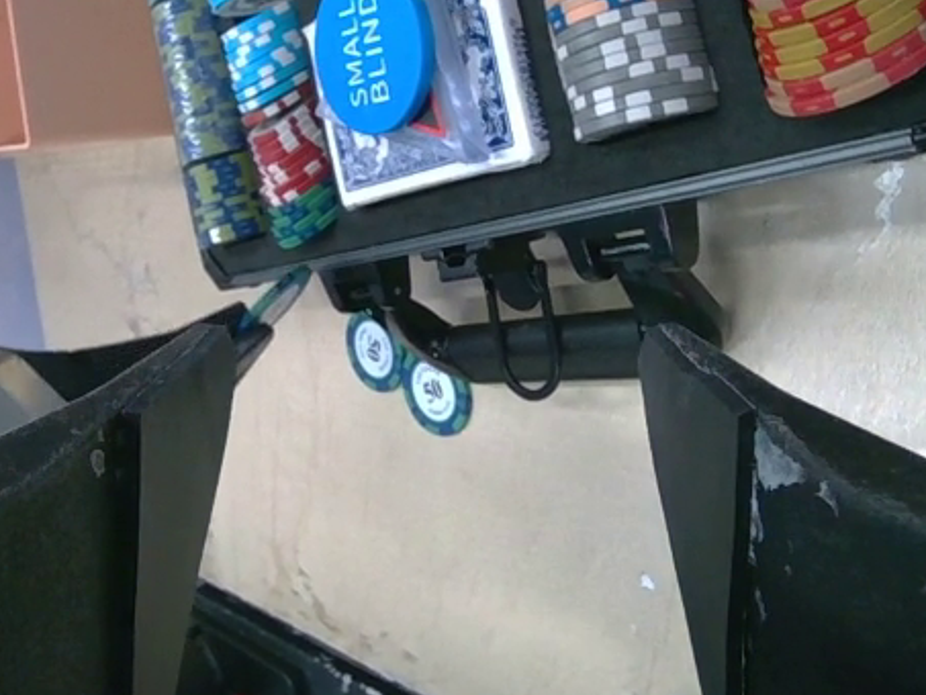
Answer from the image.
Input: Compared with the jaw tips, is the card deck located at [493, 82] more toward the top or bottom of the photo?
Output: top
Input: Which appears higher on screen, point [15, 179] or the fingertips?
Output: point [15, 179]
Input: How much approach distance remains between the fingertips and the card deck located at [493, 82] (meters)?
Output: approximately 0.111 meters
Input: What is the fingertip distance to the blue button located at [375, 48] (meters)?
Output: approximately 0.133 meters
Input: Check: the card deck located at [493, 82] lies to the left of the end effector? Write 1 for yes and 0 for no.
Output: 0
